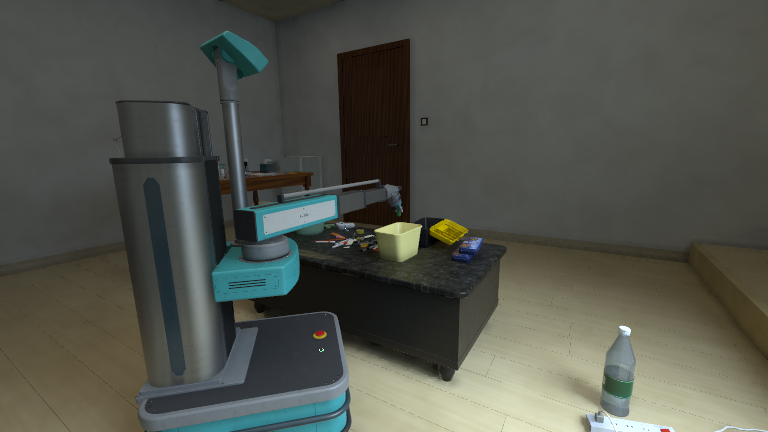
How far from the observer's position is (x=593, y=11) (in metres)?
2.75

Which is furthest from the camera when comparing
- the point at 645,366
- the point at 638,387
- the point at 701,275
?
the point at 701,275

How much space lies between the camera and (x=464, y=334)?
1296 mm

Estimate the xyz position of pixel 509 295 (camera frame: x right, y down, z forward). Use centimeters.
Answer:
(81.0, 51.3, 214.7)

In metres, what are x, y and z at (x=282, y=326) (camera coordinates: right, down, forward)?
(-0.390, 0.425, 1.278)

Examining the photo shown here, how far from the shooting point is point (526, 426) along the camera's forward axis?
3.707 feet

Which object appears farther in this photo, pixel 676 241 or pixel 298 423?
pixel 676 241

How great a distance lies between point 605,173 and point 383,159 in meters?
2.26

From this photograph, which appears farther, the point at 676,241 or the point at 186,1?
the point at 186,1

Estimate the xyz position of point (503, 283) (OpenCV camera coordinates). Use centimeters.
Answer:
(84.1, 47.5, 234.1)

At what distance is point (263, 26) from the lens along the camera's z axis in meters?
4.45

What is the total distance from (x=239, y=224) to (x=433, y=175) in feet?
9.69

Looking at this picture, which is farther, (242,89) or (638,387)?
(242,89)

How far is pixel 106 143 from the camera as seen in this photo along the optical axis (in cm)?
312.6

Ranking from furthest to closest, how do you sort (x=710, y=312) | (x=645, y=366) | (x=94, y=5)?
(x=94, y=5), (x=710, y=312), (x=645, y=366)

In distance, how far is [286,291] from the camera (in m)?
0.98

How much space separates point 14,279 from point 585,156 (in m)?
4.76

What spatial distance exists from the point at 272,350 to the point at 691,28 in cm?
349.7

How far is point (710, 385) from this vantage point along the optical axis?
4.298 feet

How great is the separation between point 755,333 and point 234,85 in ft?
8.25

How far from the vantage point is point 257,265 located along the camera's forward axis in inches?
38.16

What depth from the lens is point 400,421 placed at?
1159 mm

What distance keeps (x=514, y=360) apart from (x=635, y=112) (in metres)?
2.43
